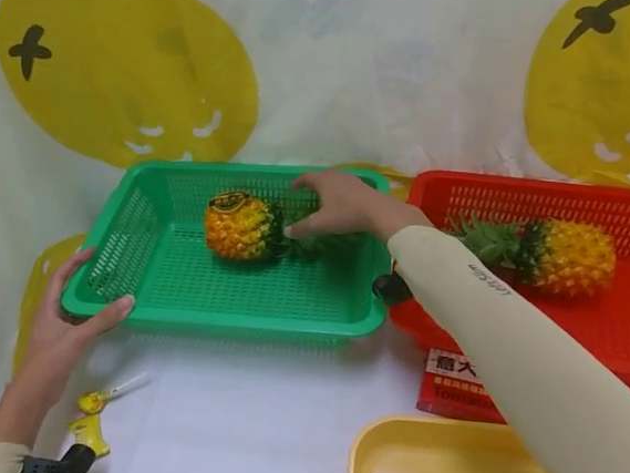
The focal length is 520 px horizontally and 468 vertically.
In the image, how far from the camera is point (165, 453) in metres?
0.52

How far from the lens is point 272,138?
65.1 cm

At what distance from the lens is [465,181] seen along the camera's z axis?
65.3 cm

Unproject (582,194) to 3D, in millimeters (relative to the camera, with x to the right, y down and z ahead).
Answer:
(317, -55, 634)

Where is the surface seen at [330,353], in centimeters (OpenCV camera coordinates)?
(1.8, 14.9, 59.4)

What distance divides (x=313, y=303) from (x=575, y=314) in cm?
31.6

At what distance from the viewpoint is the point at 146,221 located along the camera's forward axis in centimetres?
68.8

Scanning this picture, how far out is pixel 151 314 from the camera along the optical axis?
0.63m

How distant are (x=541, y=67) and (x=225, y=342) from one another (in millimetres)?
474

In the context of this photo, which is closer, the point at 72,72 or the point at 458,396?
the point at 458,396

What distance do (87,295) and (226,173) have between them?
0.24m

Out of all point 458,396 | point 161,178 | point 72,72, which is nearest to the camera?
point 458,396

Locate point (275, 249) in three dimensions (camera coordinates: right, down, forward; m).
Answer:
(-0.050, 0.018, 0.648)

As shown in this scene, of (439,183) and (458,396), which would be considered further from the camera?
(439,183)

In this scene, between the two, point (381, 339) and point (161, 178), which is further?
point (161, 178)

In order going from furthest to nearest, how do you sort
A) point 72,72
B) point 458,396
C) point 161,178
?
1. point 161,178
2. point 72,72
3. point 458,396

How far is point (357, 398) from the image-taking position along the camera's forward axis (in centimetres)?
54.9

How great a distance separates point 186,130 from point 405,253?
14.31 inches

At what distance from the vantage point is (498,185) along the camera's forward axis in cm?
64.6

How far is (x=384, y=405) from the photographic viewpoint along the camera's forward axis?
543 millimetres

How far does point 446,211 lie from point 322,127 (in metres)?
0.20

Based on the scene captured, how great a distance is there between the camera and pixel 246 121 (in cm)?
63.1

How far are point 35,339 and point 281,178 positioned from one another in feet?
1.18
